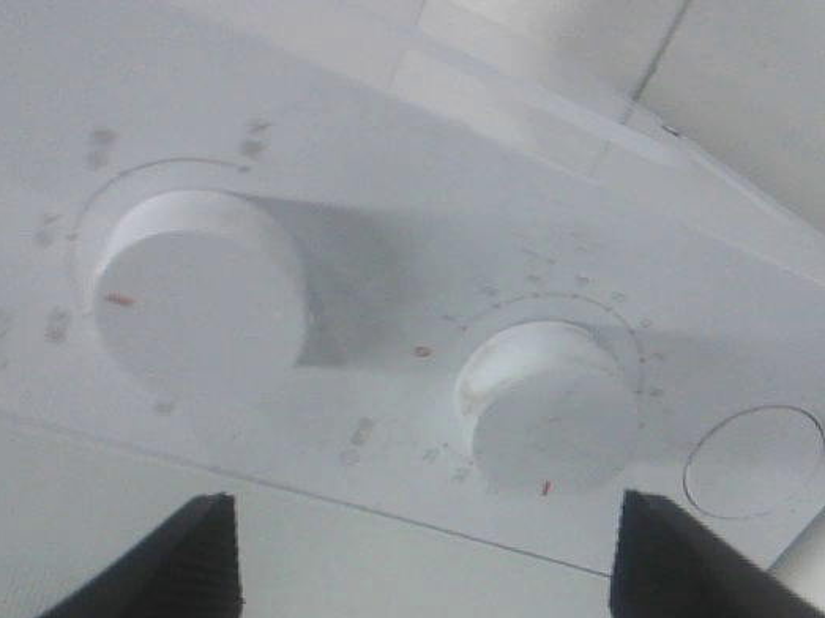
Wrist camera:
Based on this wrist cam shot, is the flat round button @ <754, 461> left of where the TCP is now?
no

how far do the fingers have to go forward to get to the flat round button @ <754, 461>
64 mm.

